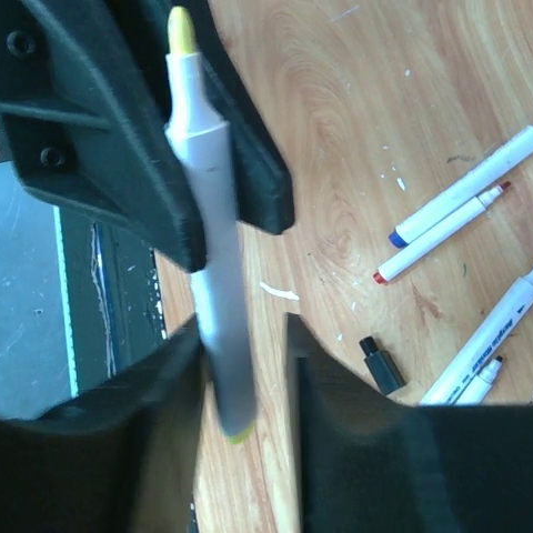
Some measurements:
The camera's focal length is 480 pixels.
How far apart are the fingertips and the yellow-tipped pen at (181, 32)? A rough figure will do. About 9 centimetres.
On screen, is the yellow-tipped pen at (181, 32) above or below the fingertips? Above.
